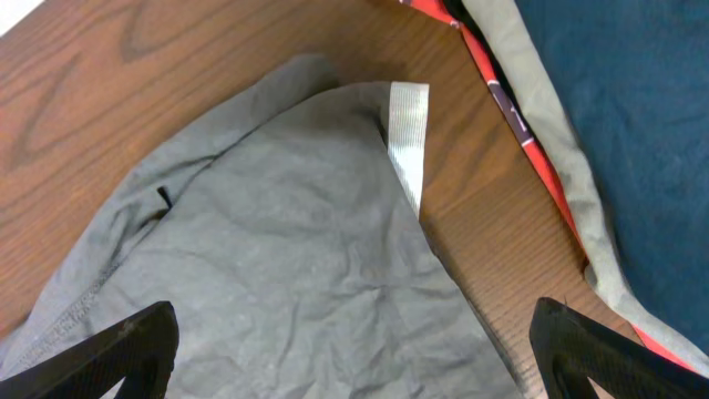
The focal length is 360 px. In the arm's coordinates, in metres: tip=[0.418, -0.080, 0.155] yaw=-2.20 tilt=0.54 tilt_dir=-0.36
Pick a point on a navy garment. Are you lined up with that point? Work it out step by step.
Navy garment: pixel (632, 122)
Where the gripper would land: (387, 270)
Gap right in the picture ≈ 0.134 m
Gap up in the picture ≈ 0.085 m
Picture right, in the arm's axes = (cos(yaw), sin(yaw)) = (cos(-2.20), sin(-2.20)) = (-0.589, -0.808)
Picture up, in the arm's axes = (-sin(yaw), cos(yaw)) = (0.808, -0.589)
Move = gap right × picture right + gap up × picture up = 0.134 × (-0.589, -0.808) + 0.085 × (0.808, -0.589) = (-0.010, -0.158) m
New position = tip + move = (0.418, -0.080) + (-0.010, -0.158) = (0.408, -0.238) m
Length of the move = √((-0.010)² + (-0.158)²) = 0.158 m
Lined up (within 0.02 m)? 0.158 ≥ 0.02, so no
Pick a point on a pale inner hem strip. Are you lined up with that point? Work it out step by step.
Pale inner hem strip: pixel (409, 140)
Where the gripper would land: (387, 270)
Gap right in the picture ≈ 0.015 m
Gap up in the picture ≈ 0.081 m
Picture right, in the arm's axes = (cos(yaw), sin(yaw)) = (cos(-2.20), sin(-2.20)) = (-0.589, -0.808)
Picture up, in the arm's axes = (-sin(yaw), cos(yaw)) = (0.808, -0.589)
Move = gap right × picture right + gap up × picture up = 0.015 × (-0.589, -0.808) + 0.081 × (0.808, -0.589) = (0.057, -0.060) m
New position = tip + move = (0.418, -0.080) + (0.057, -0.060) = (0.475, -0.140) m
Length of the move = √(0.057² + (-0.060)²) = 0.083 m
Lined up (within 0.02 m)? 0.083 ≥ 0.02, so no
